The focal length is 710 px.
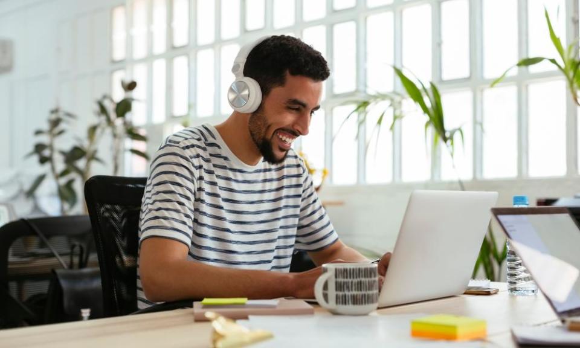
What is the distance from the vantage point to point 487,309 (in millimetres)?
1318

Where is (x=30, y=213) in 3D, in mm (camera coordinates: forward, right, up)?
(6266, -2280, -348)

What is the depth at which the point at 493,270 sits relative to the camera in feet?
10.8

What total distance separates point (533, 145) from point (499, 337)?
281cm

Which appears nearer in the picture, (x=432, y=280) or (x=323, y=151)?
(x=432, y=280)

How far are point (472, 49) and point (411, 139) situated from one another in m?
0.62

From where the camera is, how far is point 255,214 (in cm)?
191

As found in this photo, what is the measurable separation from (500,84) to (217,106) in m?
2.21

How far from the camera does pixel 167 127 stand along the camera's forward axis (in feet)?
18.5

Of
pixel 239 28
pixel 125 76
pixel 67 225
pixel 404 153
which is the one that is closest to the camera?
pixel 67 225

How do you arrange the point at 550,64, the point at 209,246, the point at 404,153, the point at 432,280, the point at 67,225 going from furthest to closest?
the point at 404,153 → the point at 550,64 → the point at 67,225 → the point at 209,246 → the point at 432,280

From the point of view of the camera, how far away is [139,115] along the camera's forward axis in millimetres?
6008

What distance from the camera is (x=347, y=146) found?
4449mm

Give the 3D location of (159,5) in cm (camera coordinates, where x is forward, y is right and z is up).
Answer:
(583, -106, 137)

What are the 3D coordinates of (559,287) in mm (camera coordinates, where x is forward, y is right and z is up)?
(1137, 429, -181)

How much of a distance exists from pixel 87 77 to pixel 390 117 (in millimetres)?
3345

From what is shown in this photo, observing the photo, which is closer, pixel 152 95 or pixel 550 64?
pixel 550 64

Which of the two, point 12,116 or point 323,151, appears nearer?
point 323,151

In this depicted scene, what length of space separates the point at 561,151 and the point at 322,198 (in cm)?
155

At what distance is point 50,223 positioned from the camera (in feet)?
8.64

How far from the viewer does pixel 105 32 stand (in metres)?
6.24

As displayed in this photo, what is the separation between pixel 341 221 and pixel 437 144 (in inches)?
42.4

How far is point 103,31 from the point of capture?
20.6ft
